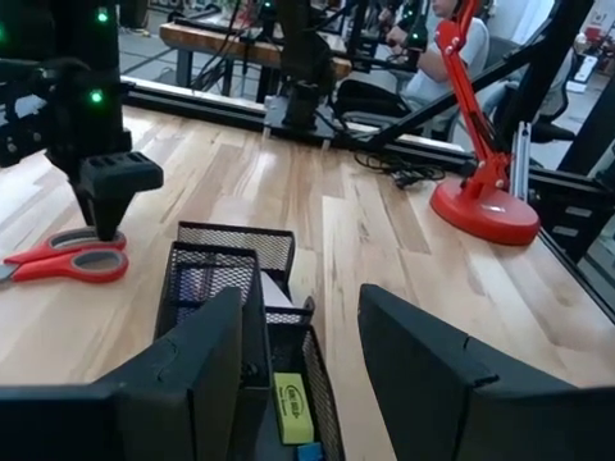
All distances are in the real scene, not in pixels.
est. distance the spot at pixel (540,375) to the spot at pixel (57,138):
35.4 cm
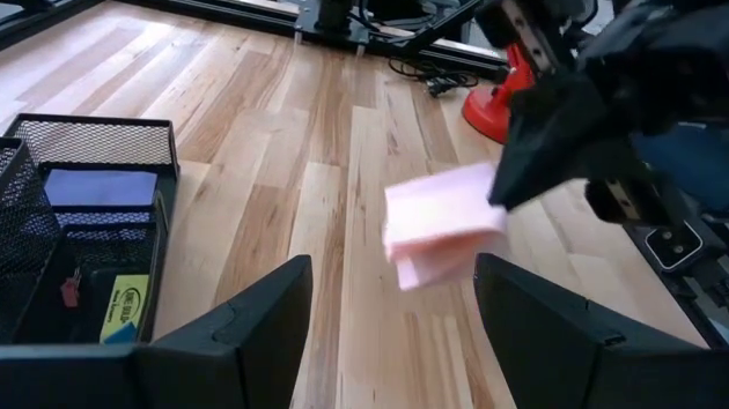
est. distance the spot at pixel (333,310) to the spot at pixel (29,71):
43.7 cm
